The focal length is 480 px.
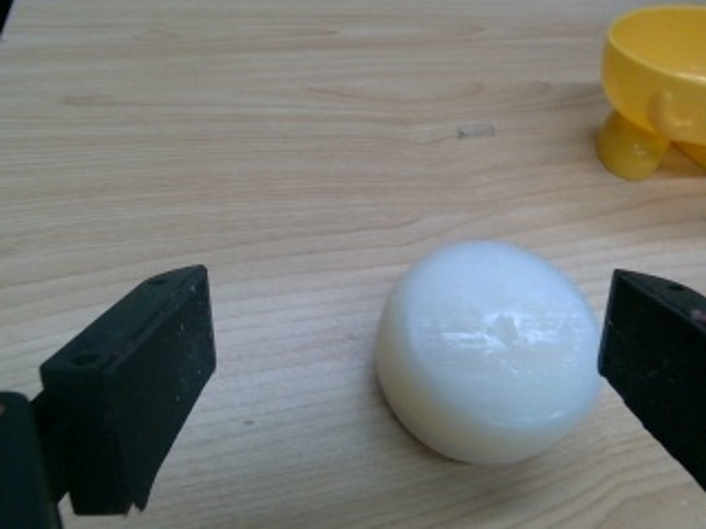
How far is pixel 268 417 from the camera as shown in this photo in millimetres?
150

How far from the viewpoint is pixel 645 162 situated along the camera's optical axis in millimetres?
229

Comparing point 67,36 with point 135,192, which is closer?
point 135,192

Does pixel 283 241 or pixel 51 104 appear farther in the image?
pixel 51 104

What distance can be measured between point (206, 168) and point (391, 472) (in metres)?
0.14

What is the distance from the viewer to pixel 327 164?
22.0 centimetres

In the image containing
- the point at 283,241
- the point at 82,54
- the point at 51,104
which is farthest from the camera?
the point at 82,54

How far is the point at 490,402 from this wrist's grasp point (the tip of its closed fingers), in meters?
0.04

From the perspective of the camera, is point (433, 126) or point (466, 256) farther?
point (433, 126)

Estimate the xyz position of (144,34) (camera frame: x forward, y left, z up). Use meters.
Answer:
(0.266, 0.115, 0.128)

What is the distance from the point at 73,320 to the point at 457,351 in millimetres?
127

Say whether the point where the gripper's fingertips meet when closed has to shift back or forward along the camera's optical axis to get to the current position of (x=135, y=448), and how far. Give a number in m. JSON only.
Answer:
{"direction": "back", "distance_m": 0.046}

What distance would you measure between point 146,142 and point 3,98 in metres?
0.07

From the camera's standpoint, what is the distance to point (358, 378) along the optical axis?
16.1 cm

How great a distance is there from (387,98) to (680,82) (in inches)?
5.18

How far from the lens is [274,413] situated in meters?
0.15

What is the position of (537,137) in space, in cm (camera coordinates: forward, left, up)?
(24.8, -9.6, 6.6)

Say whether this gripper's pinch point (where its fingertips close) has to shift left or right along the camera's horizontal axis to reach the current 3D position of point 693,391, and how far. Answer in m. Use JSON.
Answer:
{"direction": "right", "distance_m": 0.042}

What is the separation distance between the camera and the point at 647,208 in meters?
0.23

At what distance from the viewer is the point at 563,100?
27.0 cm

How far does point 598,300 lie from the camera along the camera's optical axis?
0.19 metres

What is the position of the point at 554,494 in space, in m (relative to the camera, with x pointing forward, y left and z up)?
(0.145, -0.062, -0.071)

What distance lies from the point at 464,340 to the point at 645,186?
0.16 m

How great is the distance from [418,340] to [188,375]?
67 millimetres

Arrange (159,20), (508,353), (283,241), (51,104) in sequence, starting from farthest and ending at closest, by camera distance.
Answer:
(159,20), (51,104), (283,241), (508,353)

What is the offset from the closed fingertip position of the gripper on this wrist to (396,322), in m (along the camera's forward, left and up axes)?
(0.024, -0.001, -0.009)

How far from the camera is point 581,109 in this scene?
0.875 ft
